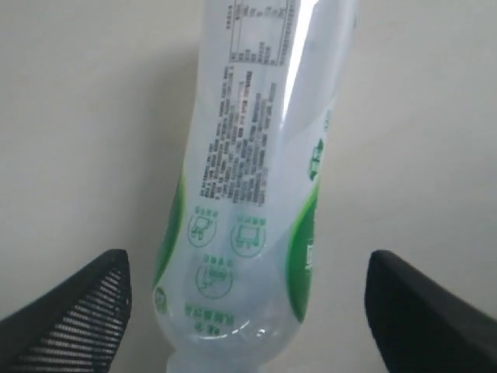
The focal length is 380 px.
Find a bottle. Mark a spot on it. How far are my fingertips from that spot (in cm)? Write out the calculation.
Where the fingertips would meet: pixel (252, 279), depth ~ 12.0 cm
Bottle: pixel (248, 195), depth ~ 13.1 cm
Ahead = object depth - fingertip depth = 13.1 - 12.0 = 1.1 cm
Right of the fingertips ~ -0.1 cm
Down from the fingertips ~ -2.6 cm
Straight-line distance = sqrt(ahead**2 + right**2 + down**2) = sqrt(1.1**2 + (-0.1)**2 + (-2.6)**2) = 2.8 cm
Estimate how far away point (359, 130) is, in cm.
18.0
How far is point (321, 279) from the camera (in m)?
0.179
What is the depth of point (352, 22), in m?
0.146
